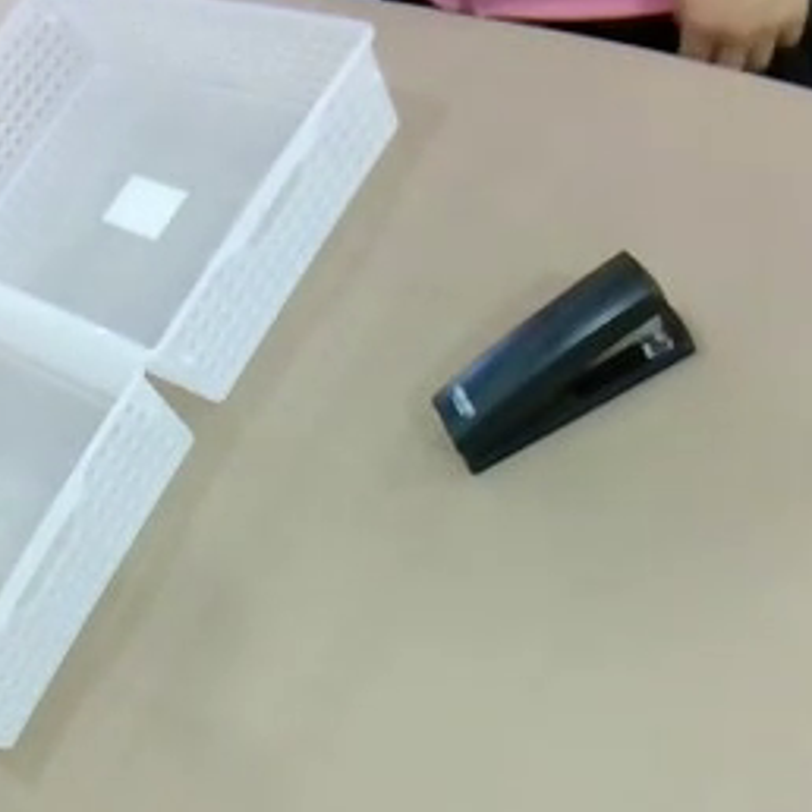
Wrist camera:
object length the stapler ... 11.1 cm
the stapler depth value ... 47.9 cm
